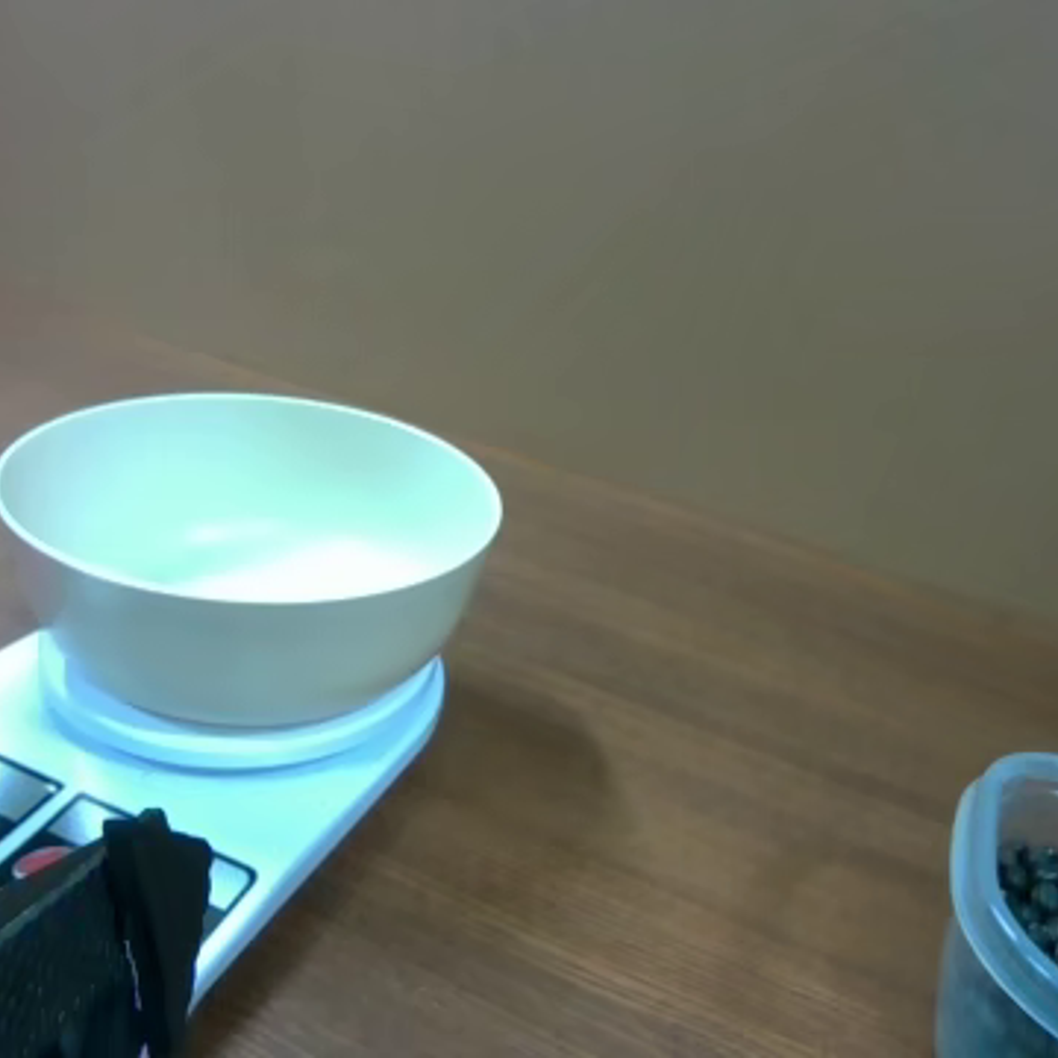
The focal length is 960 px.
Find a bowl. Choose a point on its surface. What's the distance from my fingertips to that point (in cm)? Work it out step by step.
Where the fingertips would meet: at (637, 877), depth ≈ 9.5 cm
Bowl: at (254, 530), depth ≈ 40.3 cm
Ahead = object depth - fingertip depth = 40.3 - 9.5 = 30.8 cm
Right of the fingertips ≈ -16.3 cm
Down from the fingertips ≈ -3.3 cm
Total distance = √(ahead² + right² + down²) = √(30.8² + (-16.3)² + (-3.3)²) = 35.0 cm
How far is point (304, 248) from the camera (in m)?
0.67
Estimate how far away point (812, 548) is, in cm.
63.5
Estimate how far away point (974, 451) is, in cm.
58.3
